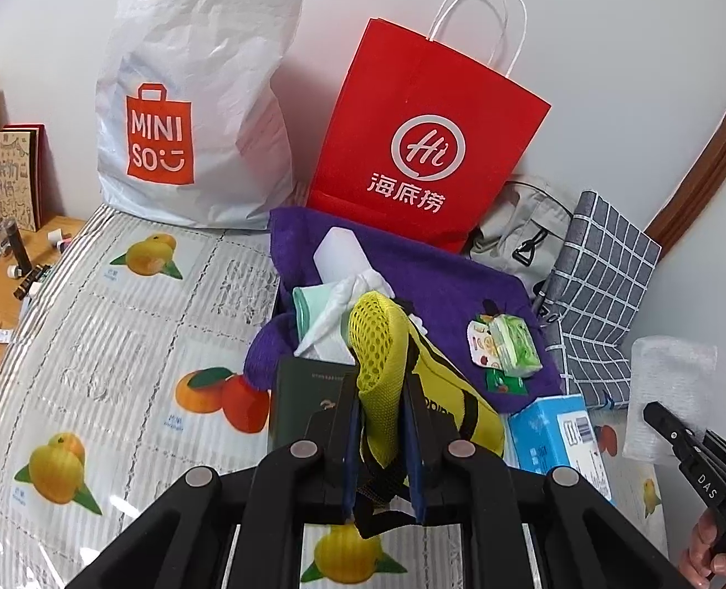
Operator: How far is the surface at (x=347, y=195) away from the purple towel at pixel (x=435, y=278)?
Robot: I get 163 millimetres.
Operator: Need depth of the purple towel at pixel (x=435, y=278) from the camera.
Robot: It's roughly 455 millimetres from the lens.
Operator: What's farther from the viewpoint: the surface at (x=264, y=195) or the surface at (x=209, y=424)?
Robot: It's the surface at (x=264, y=195).
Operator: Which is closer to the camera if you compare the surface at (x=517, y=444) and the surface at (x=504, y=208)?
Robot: The nearer one is the surface at (x=517, y=444).
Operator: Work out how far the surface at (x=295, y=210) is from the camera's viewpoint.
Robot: Maybe 385 millimetres.
